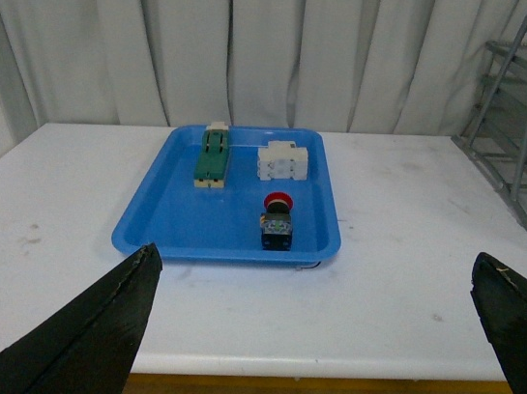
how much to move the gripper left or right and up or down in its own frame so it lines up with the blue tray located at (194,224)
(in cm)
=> left by 11.4 centimetres, down by 24.8 centimetres
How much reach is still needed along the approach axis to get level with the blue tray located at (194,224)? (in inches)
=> about 12.8 inches
